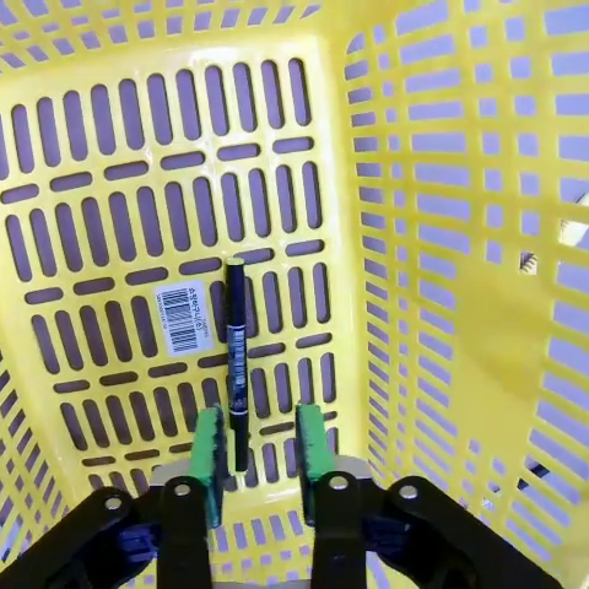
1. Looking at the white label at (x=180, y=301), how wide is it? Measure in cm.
Roughly 2.4 cm.
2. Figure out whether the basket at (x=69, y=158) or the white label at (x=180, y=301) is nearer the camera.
The basket is in front.
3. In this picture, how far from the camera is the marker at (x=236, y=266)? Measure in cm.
Roughly 21.4 cm.
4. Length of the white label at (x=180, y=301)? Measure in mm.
38 mm or so.
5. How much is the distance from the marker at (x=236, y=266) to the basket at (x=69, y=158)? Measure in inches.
That's roughly 3.9 in.
